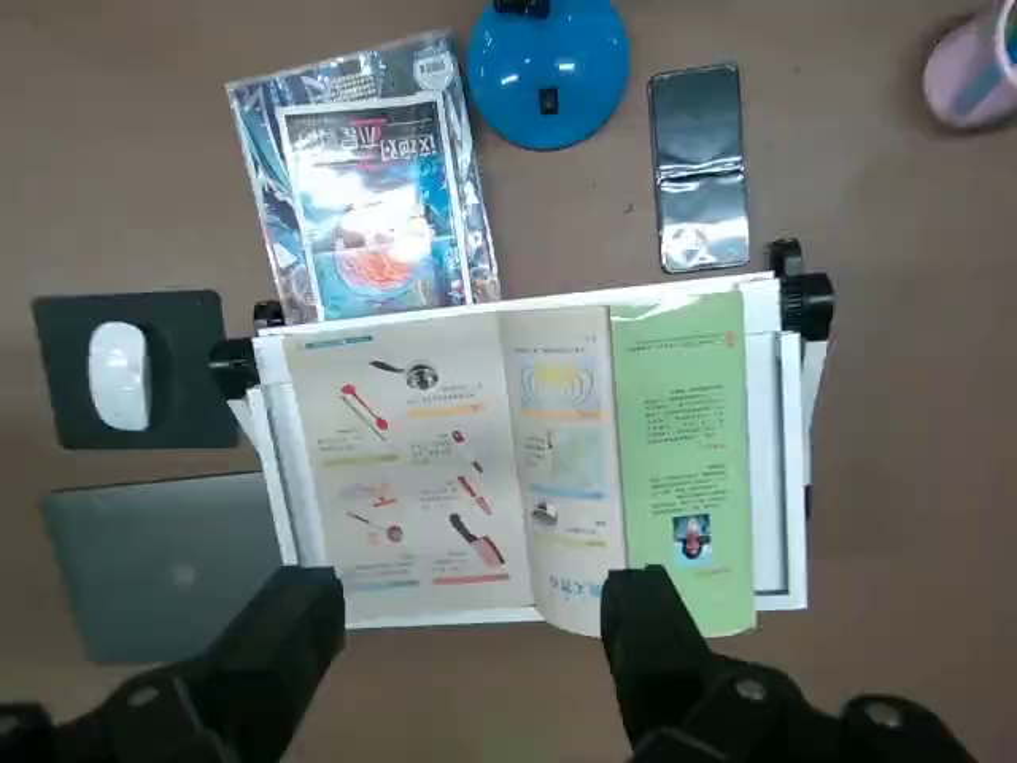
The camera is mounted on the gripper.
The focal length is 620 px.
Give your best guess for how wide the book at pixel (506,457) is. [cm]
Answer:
32.7 cm
